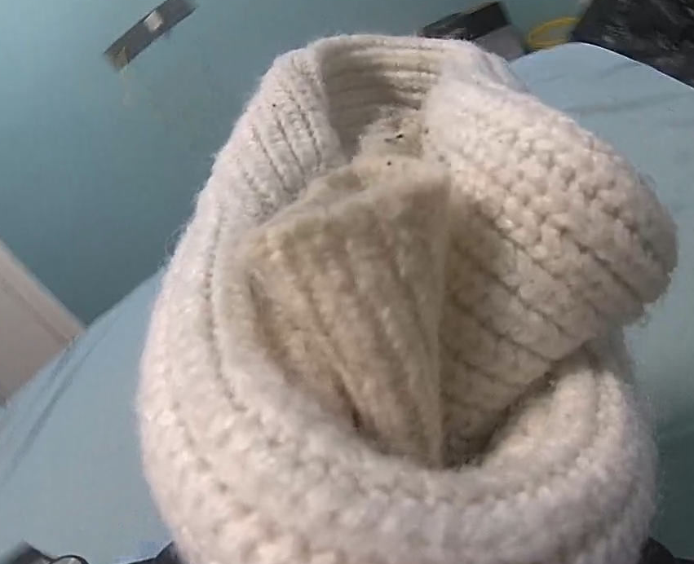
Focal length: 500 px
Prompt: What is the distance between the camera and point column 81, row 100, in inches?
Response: About 57.1 inches from the camera.

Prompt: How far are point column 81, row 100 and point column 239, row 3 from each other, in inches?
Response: roughly 23.8 inches

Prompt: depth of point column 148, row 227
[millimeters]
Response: Looks like 1726 millimeters.

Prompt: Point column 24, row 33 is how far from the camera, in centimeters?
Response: Its depth is about 127.7 centimeters.

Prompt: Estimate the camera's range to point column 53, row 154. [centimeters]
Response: 152.9 centimeters, roughly.

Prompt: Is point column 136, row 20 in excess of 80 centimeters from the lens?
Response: Yes

